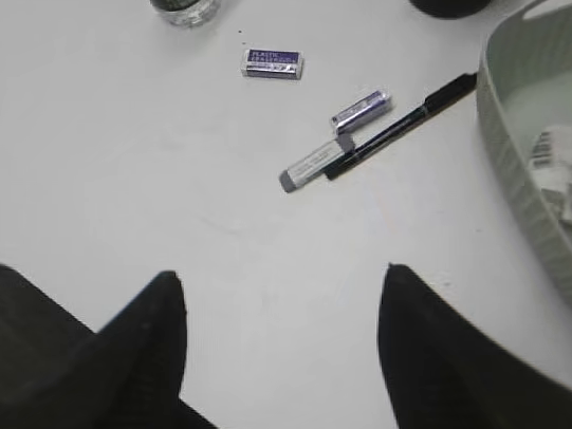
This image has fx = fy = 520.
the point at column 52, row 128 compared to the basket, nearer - The basket
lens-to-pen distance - 15.0 in
